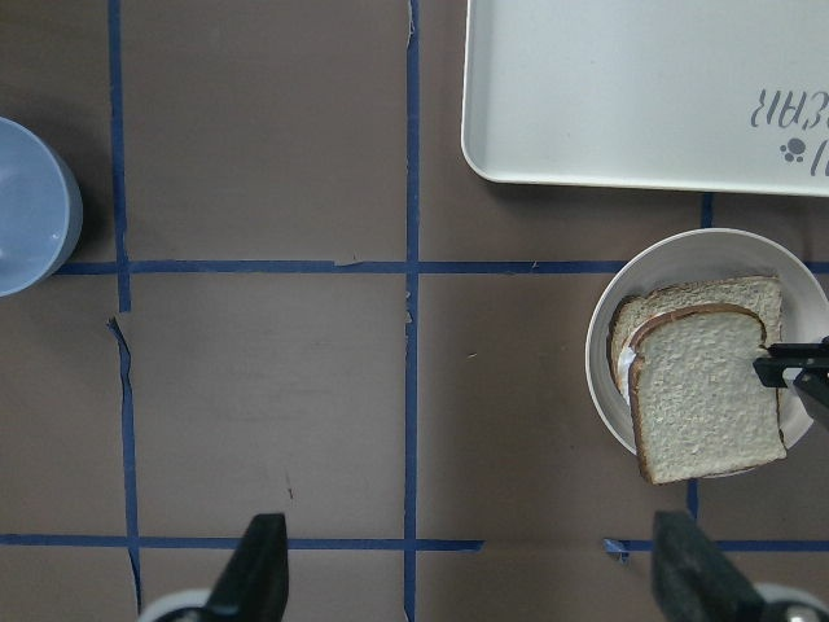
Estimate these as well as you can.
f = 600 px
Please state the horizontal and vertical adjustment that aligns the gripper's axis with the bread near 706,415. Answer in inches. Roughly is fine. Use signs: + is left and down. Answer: (-8, 2)
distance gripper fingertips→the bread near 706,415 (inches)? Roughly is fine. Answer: 14
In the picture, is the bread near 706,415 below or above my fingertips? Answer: above
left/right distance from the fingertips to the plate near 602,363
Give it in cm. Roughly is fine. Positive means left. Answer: -14
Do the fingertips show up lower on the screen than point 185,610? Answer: no
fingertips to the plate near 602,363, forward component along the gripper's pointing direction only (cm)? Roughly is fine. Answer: 34
